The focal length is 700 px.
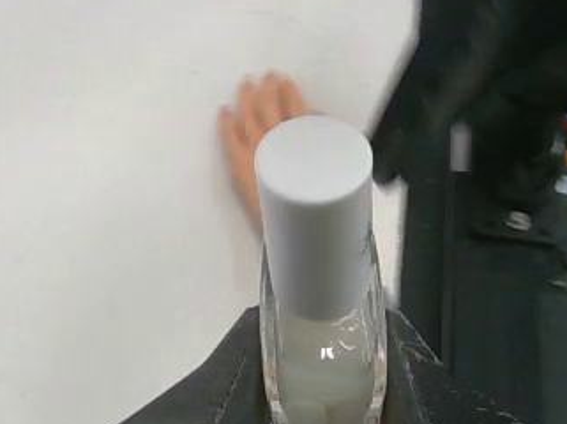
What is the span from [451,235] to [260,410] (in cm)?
40.5

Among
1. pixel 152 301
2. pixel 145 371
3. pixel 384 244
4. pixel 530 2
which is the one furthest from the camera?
pixel 384 244

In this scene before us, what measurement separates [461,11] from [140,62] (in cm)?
52.6

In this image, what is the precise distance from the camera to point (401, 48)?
2.021 feet

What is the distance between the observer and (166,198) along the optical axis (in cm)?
51.4

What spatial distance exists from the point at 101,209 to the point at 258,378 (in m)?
0.416

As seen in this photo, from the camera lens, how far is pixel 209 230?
49.9 centimetres

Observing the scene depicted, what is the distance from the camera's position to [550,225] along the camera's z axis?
50.3 centimetres

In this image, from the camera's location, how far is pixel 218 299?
0.467 meters

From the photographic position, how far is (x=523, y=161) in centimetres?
51.5

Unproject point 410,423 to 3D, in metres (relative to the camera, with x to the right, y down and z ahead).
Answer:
(0.016, 0.027, 0.087)

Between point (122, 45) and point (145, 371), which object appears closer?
point (145, 371)

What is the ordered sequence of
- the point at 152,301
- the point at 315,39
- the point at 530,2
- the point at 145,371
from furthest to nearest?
the point at 315,39 > the point at 152,301 > the point at 145,371 > the point at 530,2

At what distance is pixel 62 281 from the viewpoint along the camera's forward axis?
473 millimetres

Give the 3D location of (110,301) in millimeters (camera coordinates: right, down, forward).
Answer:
(-114, 59, 465)

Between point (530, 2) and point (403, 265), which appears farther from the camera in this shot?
point (403, 265)

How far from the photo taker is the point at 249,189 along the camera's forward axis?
49.3 cm

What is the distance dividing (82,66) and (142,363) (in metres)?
0.273

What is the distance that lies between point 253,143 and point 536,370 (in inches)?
9.93

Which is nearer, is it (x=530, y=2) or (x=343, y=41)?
(x=530, y=2)

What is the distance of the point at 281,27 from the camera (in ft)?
2.056

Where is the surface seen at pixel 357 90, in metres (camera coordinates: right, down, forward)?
(0.063, -0.101, 0.585)
